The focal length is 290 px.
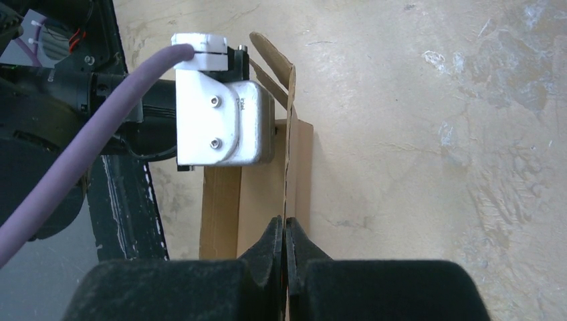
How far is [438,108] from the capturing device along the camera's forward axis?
286mm

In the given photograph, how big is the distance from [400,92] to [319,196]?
137 millimetres

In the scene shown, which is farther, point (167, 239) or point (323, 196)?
point (167, 239)

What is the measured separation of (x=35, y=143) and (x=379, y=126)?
273mm

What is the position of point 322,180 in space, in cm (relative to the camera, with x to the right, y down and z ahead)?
(3.7, 1.7, 31.9)

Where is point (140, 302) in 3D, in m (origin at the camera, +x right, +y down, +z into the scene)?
(-0.016, 0.015, 0.032)

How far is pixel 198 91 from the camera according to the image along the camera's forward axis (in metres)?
0.138

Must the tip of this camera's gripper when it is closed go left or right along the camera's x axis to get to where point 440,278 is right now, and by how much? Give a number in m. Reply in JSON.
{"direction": "right", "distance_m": 0.020}

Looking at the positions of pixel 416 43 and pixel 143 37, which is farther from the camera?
pixel 143 37

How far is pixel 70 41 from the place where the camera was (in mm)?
446

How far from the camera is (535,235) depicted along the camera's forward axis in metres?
0.255

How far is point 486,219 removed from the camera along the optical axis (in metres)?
0.267

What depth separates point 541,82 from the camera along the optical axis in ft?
0.855

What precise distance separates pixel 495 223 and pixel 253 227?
0.240m

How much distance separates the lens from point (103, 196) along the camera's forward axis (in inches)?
16.19

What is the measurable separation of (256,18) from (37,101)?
10.84 inches

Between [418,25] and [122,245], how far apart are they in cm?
45.5

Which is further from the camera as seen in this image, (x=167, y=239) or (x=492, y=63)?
(x=167, y=239)

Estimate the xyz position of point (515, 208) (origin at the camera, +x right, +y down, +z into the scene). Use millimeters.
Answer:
(206, 40, 261)

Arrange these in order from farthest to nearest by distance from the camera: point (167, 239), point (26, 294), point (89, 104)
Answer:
point (26, 294)
point (167, 239)
point (89, 104)

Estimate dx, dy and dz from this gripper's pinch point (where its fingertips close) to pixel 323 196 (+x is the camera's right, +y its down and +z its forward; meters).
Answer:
(0.040, 0.009, 0.169)

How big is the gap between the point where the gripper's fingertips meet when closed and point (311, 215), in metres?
0.176

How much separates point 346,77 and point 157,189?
28.3 cm

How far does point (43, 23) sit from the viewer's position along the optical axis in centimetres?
45.1

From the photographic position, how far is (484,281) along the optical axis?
0.869 feet

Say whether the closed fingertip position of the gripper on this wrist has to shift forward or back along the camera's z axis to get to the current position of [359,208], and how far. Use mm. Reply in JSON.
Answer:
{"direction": "forward", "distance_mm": 156}

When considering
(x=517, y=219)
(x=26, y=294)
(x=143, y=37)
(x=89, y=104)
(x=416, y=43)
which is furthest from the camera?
(x=26, y=294)
